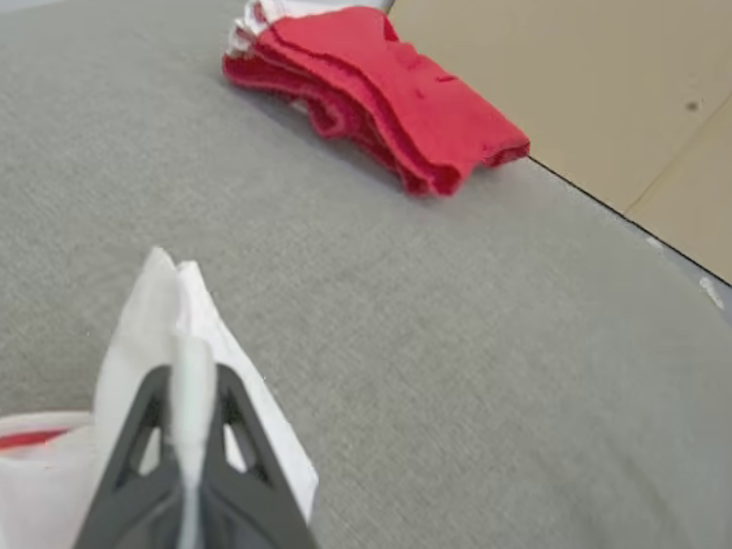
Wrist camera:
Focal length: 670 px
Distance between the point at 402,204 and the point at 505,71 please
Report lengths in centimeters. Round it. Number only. 120
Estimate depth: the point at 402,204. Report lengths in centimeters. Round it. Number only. 39
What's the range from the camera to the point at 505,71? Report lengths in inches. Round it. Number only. 59
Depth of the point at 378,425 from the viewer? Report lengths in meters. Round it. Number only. 0.25
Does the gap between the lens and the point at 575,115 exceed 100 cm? yes
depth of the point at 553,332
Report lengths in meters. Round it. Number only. 0.37
